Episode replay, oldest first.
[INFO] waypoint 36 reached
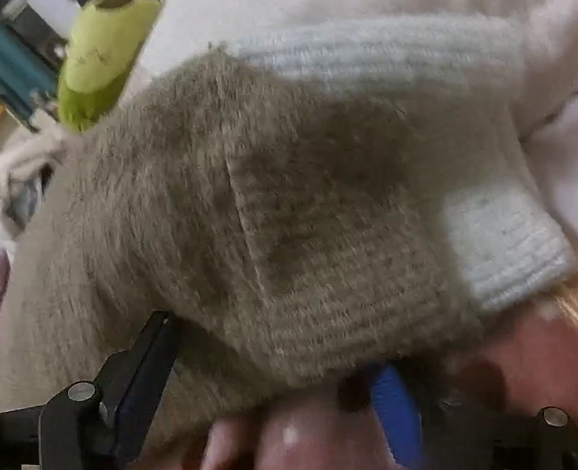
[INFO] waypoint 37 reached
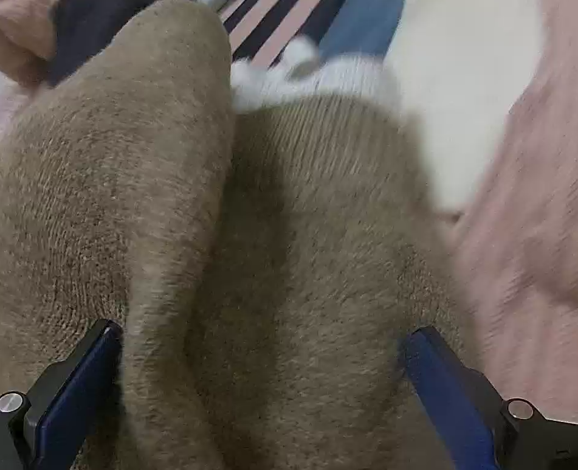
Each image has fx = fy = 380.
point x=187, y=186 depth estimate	0.10 m.
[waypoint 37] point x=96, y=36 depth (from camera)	0.31 m.
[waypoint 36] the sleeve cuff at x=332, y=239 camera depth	0.09 m.
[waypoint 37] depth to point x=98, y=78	0.11 m.
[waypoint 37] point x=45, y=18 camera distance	0.57 m.
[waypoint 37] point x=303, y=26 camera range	0.30 m.
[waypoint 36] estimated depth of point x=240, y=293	0.10 m.
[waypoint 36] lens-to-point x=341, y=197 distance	0.09 m.
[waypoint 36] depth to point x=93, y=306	0.11 m.
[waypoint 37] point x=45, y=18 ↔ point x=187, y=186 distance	0.82 m.
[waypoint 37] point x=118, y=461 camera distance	0.08 m.
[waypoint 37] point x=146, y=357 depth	0.09 m.
